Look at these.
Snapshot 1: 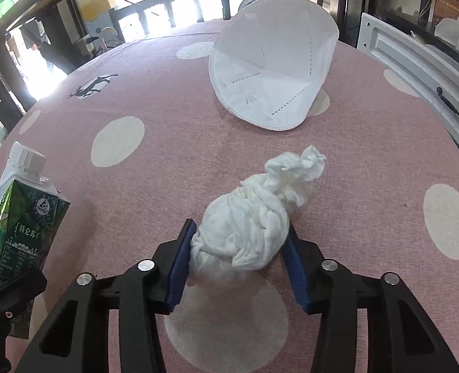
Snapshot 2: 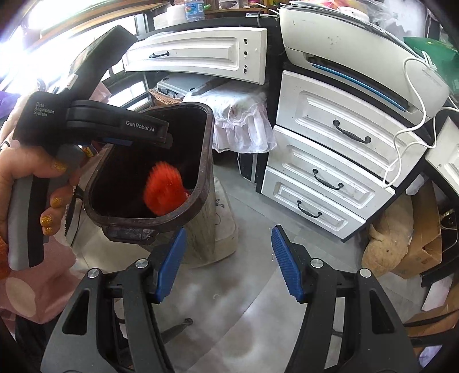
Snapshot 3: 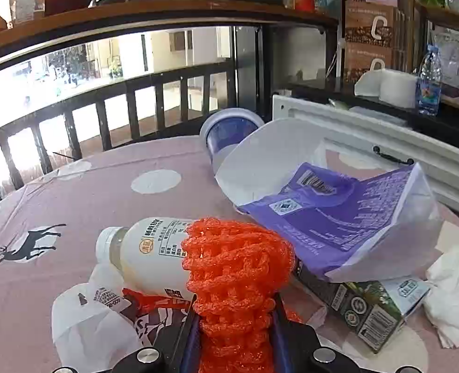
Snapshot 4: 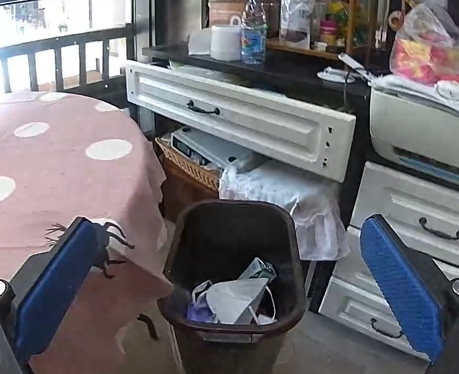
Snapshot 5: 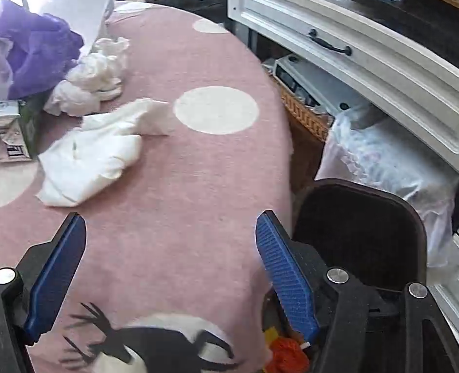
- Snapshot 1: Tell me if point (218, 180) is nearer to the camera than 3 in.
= no
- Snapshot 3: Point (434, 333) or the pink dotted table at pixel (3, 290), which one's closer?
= point (434, 333)
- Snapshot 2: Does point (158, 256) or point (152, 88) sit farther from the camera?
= point (152, 88)
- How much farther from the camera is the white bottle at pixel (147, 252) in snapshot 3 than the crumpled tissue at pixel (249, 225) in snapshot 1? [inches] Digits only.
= 3.8
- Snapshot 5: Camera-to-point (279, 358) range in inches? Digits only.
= 18.7
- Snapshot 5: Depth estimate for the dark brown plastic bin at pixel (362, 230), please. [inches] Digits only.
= 18.0
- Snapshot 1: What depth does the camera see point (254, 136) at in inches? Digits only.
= 6.9
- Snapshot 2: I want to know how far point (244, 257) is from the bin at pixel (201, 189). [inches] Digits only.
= 21.4
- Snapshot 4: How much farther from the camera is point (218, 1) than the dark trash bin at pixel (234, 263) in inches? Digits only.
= 12.8
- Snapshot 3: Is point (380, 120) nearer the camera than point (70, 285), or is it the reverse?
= point (70, 285)
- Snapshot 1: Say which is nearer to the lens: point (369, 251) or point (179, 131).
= point (369, 251)
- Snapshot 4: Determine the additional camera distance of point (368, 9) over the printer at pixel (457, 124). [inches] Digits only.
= 13.1
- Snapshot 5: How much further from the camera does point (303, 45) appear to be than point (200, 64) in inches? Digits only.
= 12.2
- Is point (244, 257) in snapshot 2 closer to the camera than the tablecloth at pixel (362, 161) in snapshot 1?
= no
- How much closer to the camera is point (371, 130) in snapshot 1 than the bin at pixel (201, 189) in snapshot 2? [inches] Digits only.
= 2.1
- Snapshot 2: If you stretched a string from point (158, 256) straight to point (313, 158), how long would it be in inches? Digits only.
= 20.0
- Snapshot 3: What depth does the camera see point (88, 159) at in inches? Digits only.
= 19.6
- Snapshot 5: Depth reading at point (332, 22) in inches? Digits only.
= 20.0
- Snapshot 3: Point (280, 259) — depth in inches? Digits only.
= 4.3
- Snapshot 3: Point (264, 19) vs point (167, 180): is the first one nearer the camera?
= no
